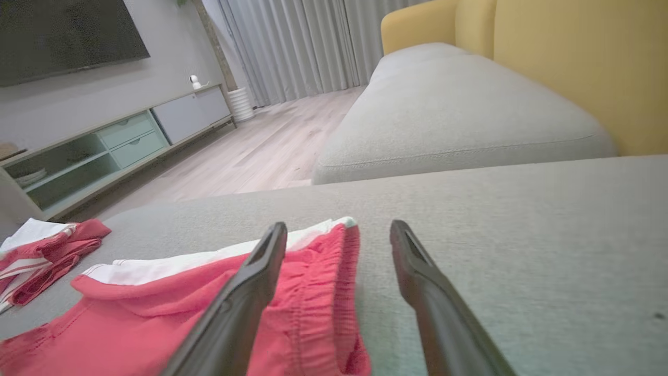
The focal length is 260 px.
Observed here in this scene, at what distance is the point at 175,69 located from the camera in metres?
2.61

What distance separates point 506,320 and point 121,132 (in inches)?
93.94

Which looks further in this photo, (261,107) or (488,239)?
(261,107)

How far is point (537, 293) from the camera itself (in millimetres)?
155

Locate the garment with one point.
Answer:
[312,308]

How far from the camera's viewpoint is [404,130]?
52.7 centimetres

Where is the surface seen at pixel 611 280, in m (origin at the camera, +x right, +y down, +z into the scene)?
(0.171, 0.044, 0.150)

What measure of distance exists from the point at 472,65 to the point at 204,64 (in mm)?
3137

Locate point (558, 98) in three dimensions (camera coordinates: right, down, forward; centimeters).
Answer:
(45.6, -22.4, 50.6)

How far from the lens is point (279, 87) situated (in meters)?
3.65

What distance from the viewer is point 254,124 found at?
9.436 feet

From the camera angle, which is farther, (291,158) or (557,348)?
(291,158)

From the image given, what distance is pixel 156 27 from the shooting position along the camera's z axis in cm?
241.4

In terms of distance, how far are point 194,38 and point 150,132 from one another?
5.259 feet

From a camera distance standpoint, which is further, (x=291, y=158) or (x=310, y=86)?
(x=310, y=86)

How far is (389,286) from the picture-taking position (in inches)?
7.23

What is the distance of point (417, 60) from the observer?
52.02 inches

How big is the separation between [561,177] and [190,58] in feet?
11.58
